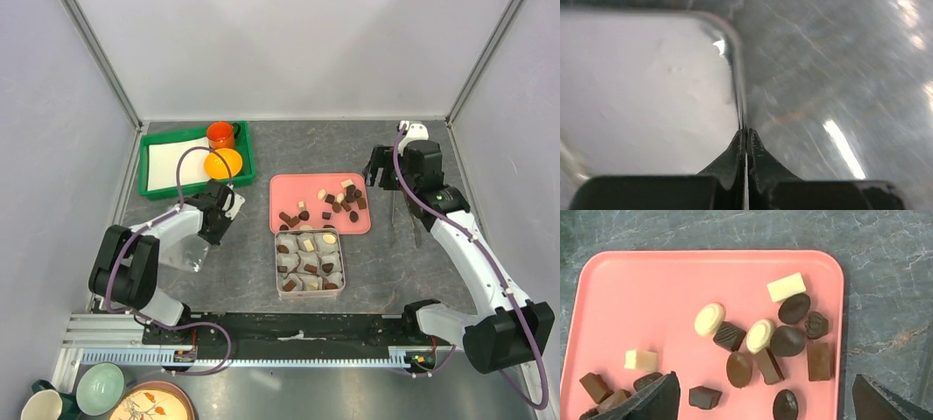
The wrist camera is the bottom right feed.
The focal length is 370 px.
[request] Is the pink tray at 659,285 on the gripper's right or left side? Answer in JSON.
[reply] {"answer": "left"}
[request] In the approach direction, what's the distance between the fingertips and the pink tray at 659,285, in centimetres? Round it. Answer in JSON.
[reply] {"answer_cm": 23}
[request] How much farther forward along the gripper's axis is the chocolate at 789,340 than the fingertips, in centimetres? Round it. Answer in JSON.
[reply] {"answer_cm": 15}
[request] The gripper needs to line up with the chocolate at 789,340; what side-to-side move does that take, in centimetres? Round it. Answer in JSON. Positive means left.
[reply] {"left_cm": -2}
